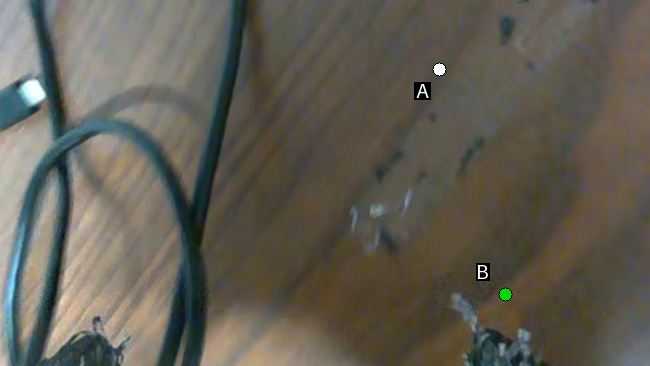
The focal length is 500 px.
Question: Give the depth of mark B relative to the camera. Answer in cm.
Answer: 11.5 cm

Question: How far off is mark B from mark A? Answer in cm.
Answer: 5.5 cm

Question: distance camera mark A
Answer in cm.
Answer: 12.3 cm

